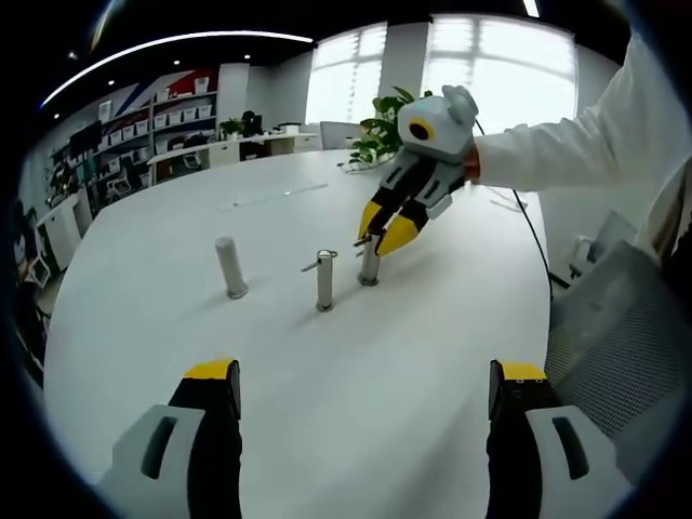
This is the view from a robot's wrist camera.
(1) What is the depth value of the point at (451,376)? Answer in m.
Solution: About 0.172 metres from the camera.
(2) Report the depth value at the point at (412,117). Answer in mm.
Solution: About 188 millimetres from the camera.
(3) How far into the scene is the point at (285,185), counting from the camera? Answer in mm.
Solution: Estimated at 570 millimetres.
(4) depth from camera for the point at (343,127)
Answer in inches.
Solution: Roughly 63.0 inches from the viewpoint.
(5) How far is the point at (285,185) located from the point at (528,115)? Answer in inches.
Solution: Straight line: 96.5 inches.
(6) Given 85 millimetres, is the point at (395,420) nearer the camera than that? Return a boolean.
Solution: False
